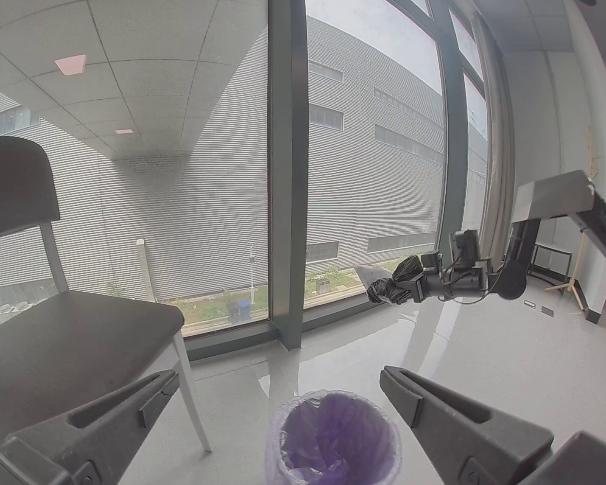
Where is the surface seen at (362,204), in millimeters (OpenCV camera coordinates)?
(302, -191, 1104)

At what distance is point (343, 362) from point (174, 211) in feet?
2.714

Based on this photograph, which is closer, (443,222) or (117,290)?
(117,290)

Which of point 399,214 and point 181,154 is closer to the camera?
point 181,154

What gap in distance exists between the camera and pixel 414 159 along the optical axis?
1.281 metres

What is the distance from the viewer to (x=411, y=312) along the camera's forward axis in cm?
117.1

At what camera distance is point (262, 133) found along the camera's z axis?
75.9cm

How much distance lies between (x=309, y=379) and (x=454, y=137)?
6.094ft

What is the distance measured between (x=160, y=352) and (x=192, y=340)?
0.598 m

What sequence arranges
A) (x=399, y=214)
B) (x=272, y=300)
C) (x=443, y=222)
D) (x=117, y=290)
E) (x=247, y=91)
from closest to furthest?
(x=117, y=290)
(x=247, y=91)
(x=272, y=300)
(x=399, y=214)
(x=443, y=222)

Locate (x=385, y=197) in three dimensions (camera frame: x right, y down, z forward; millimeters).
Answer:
(454, -249, 1186)

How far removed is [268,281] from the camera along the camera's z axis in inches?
35.11

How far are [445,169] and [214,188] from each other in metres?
1.659

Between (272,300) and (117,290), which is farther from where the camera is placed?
(272,300)

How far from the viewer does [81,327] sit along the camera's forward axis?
21.1 centimetres

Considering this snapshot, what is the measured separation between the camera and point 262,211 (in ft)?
2.696

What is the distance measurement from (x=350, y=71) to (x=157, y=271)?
120.6cm

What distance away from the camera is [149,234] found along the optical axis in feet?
2.036

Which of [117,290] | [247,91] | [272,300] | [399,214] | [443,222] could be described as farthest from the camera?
[443,222]

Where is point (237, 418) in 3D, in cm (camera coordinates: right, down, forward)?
(-17.8, 51.0, 49.9)

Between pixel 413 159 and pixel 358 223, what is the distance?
60.8 cm

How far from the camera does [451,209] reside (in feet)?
5.045

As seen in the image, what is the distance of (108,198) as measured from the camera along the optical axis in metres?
0.528
